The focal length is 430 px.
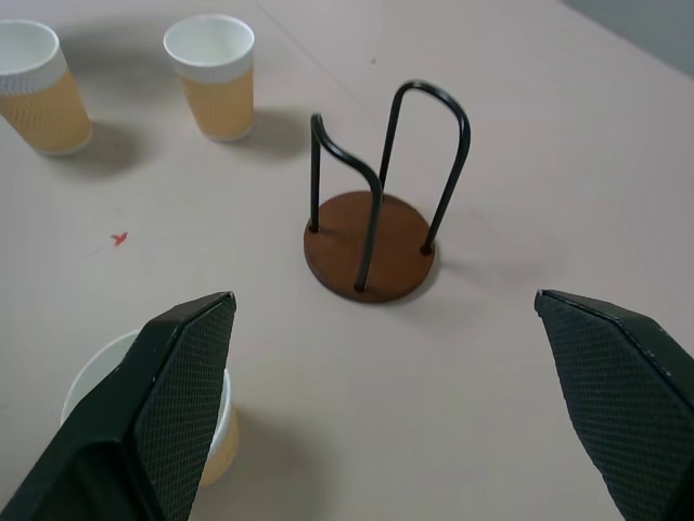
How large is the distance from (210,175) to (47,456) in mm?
348

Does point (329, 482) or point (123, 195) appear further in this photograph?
point (123, 195)

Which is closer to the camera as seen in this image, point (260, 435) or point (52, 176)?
point (260, 435)

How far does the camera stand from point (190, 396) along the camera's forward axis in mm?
74

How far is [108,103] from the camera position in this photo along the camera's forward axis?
1.374 ft

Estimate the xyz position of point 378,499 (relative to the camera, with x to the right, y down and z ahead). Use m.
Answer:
(0.022, 0.138, 0.249)

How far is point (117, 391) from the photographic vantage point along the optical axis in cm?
6.2

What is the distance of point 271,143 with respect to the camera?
40.7cm

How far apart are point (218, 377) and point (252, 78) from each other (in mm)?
342

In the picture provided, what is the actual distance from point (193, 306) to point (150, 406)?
28 millimetres

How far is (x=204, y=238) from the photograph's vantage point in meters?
0.342

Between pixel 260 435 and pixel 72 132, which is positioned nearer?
pixel 260 435

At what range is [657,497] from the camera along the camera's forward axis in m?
0.065

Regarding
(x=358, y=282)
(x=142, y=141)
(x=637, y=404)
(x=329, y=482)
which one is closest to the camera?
(x=637, y=404)

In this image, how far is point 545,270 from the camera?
0.349 m

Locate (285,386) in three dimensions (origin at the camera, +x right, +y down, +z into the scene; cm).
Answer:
(-3.6, 8.2, 28.2)

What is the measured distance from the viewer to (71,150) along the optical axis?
0.378 metres

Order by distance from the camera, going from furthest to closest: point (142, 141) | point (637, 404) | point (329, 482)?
point (142, 141) → point (329, 482) → point (637, 404)

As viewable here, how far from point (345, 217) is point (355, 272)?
0.054 meters

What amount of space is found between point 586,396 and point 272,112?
407 mm

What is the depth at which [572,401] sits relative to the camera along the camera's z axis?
0.089 metres

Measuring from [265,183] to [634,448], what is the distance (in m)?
0.344

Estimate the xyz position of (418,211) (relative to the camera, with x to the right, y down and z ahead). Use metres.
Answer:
(0.065, -0.043, 0.365)
